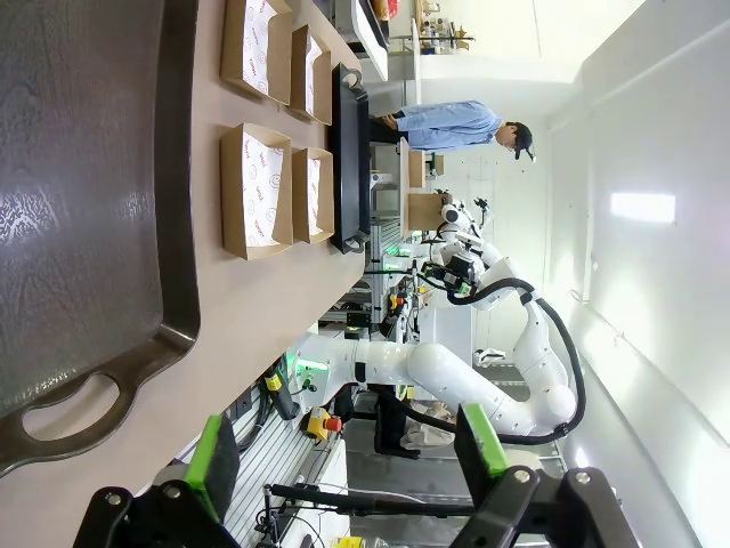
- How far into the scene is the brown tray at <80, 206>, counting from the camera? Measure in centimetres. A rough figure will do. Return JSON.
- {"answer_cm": 23}
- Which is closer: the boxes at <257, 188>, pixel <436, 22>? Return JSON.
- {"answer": "boxes at <257, 188>"}
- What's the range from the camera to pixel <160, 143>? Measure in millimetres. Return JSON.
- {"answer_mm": 301}
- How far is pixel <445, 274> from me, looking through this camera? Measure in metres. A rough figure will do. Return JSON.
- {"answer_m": 1.10}
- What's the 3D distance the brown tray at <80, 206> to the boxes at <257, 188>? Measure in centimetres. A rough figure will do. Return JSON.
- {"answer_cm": 28}
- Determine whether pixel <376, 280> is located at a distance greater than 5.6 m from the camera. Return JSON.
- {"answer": false}
